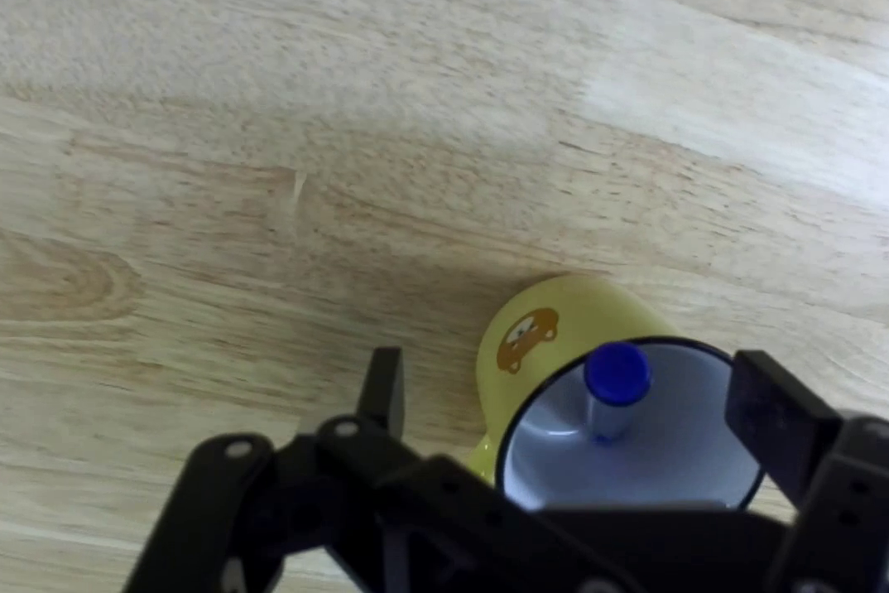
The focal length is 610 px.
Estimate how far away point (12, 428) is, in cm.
26.5
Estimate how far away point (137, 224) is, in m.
0.242
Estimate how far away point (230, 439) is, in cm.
10.8
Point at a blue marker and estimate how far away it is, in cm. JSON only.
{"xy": [619, 375], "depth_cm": 18.7}
